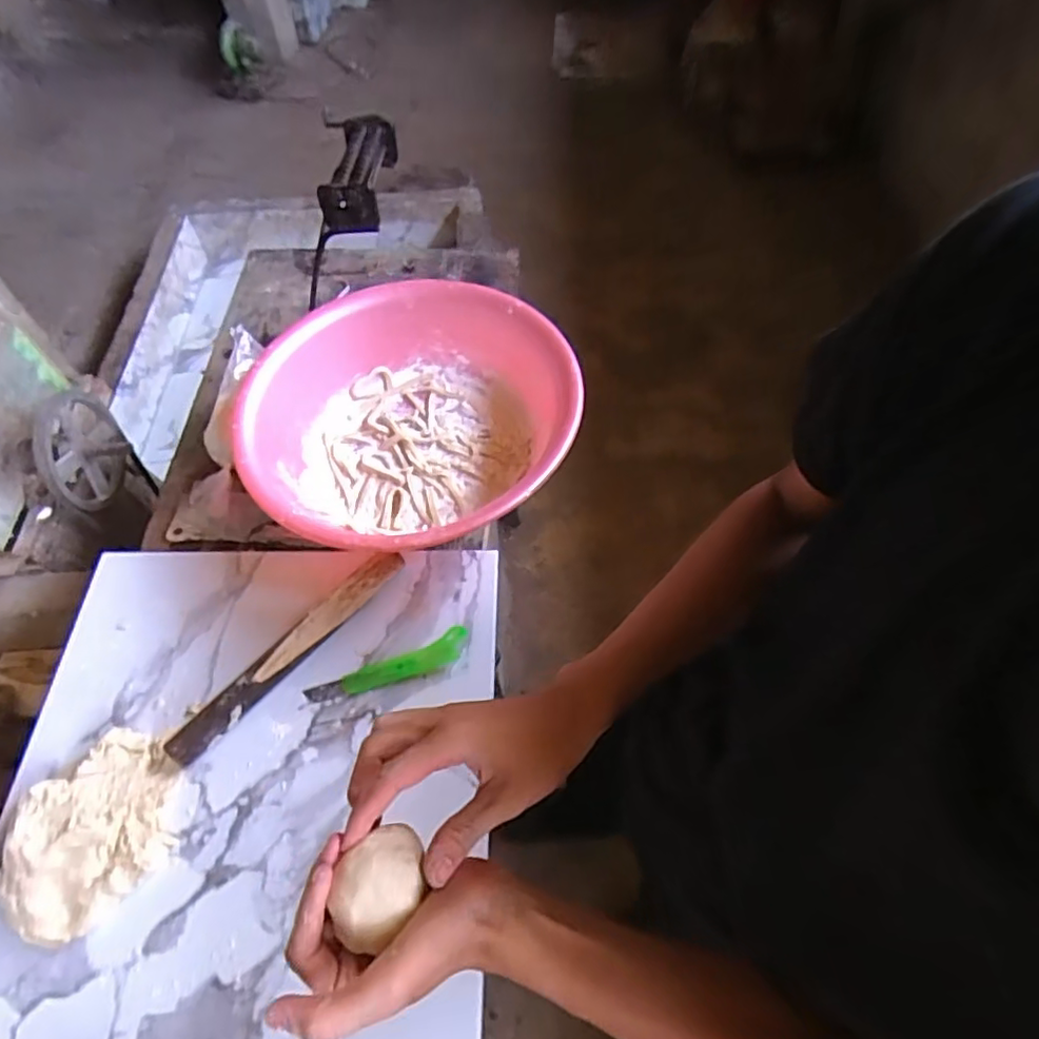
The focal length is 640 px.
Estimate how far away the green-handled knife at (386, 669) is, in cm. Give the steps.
Edge pixels: (311, 703), (469, 634)
Real span parallel to the image plane ≈ 18.9 cm
Span in the image = √((469 - 311)² + (703 - 634)²) = 172 px
Depth = focal length × real span / span in the image = 640 × 18.9 / 172 = 70.3 cm
